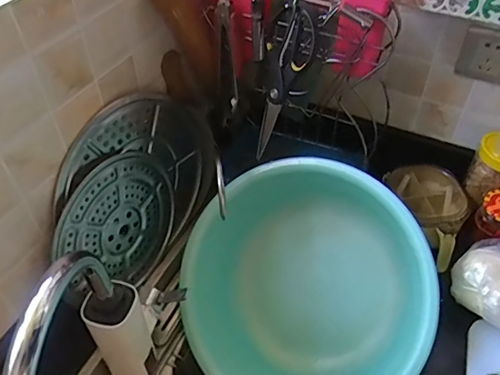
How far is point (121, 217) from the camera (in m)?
0.666
